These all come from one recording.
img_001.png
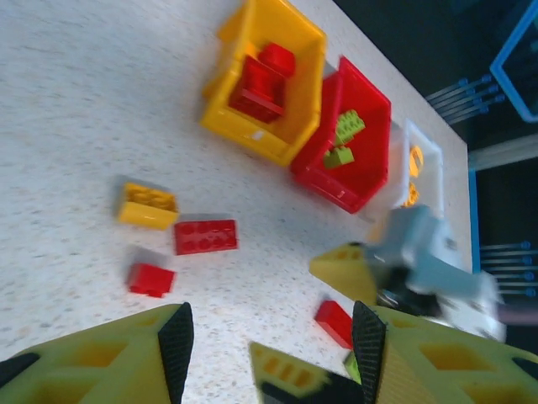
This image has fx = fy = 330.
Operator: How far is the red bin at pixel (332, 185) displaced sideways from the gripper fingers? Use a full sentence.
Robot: Measured left/right from the fingertips, the red bin at pixel (332, 185) sits 7.6 centimetres to the right.
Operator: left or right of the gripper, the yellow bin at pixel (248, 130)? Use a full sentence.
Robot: In the photo, the yellow bin at pixel (248, 130) is found to the left of the gripper.
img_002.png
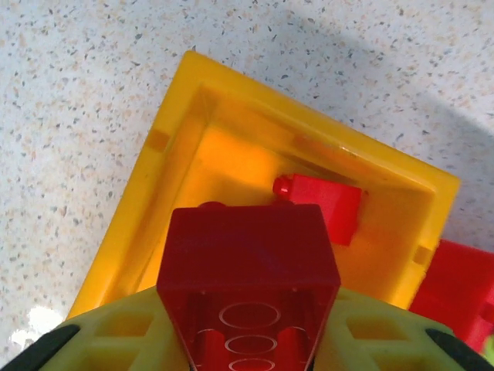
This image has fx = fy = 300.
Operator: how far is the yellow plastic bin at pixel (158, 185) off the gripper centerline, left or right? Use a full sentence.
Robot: The lateral offset of the yellow plastic bin at pixel (158, 185) from the gripper fingertips is 3.5 centimetres to the left.
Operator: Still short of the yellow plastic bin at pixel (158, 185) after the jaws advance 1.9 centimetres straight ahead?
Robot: yep
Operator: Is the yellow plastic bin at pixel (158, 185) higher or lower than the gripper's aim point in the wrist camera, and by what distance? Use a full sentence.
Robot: In the end effector frame, the vertical misalignment between the approach axis and the yellow plastic bin at pixel (158, 185) is 2.1 centimetres up.
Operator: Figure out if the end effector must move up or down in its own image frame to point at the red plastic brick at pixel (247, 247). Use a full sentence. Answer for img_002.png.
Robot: For the jaws to point directly at the red plastic brick at pixel (247, 247), the camera frame direction is up.
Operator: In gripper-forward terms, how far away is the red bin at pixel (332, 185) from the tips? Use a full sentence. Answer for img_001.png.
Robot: In the gripper's forward direction, the gap from the tips to the red bin at pixel (332, 185) measures 32.8 centimetres.
